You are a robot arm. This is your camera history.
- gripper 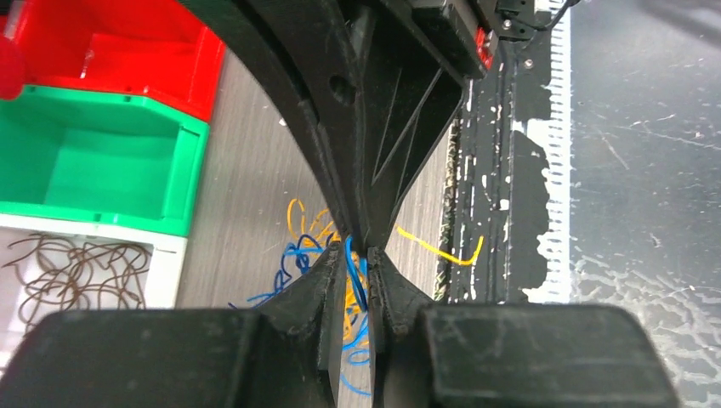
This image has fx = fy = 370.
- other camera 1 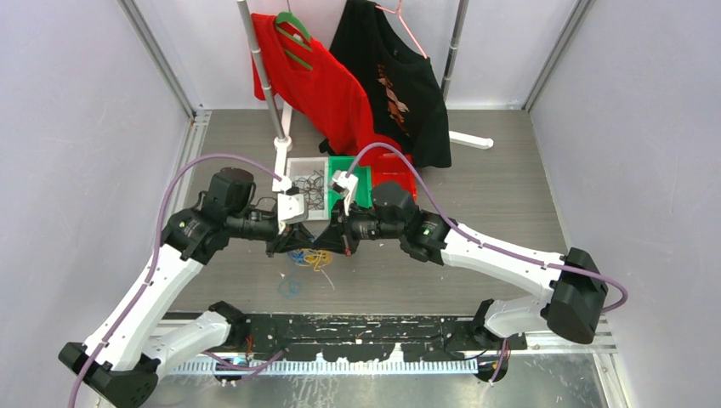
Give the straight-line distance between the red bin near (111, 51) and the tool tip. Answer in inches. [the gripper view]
The red bin near (111, 51) is 17.7 inches away.

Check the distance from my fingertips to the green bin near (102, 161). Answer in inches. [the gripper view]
roughly 15.1 inches

